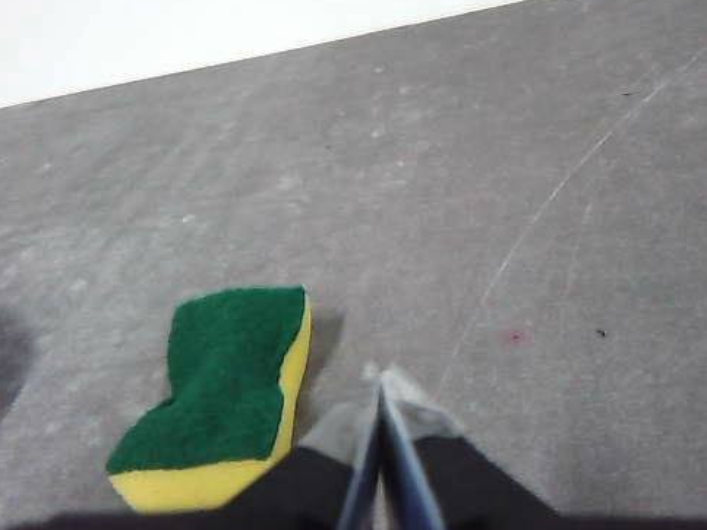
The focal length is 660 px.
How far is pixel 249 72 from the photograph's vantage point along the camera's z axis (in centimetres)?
74.2

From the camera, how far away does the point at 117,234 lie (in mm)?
489

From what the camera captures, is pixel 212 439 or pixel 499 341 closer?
pixel 212 439

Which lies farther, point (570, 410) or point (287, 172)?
point (287, 172)

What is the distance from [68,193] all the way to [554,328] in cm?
44.4

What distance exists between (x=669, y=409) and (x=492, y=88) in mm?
349

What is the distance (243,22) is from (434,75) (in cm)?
27.8

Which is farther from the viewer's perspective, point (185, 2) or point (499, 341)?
point (185, 2)

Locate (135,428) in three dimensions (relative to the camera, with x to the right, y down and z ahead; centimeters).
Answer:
(-8.8, 6.6, 27.4)

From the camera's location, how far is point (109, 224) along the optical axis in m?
0.507

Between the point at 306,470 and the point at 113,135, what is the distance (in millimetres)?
654

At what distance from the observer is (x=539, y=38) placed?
1.968 ft

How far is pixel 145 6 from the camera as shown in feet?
2.503

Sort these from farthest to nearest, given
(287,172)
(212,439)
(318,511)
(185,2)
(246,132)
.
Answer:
(185,2)
(246,132)
(287,172)
(212,439)
(318,511)

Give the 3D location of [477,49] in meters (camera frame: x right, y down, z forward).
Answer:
(0.117, -0.204, 0.618)

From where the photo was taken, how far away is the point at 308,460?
0.303ft

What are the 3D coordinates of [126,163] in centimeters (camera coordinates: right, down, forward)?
(-20.3, -9.1, 60.2)

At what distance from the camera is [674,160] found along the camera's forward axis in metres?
0.382

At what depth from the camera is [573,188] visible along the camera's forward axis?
1.269 feet

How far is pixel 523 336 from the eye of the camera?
0.300 m

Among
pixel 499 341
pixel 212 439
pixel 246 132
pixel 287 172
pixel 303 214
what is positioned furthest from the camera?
pixel 246 132

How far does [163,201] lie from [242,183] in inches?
2.52

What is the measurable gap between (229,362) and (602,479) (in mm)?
155
